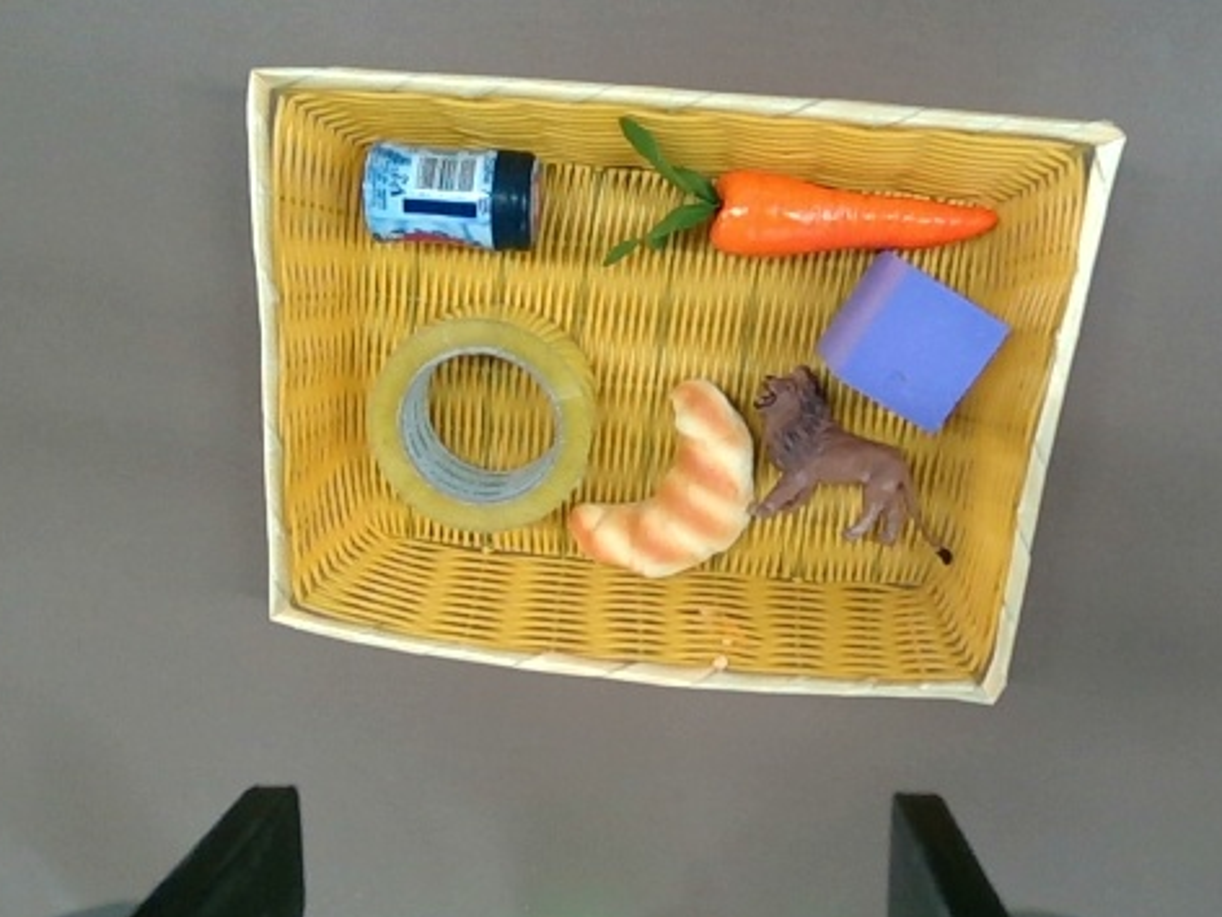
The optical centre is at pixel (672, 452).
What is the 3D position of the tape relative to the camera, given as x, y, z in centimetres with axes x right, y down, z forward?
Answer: -11.6, 1.9, 52.3
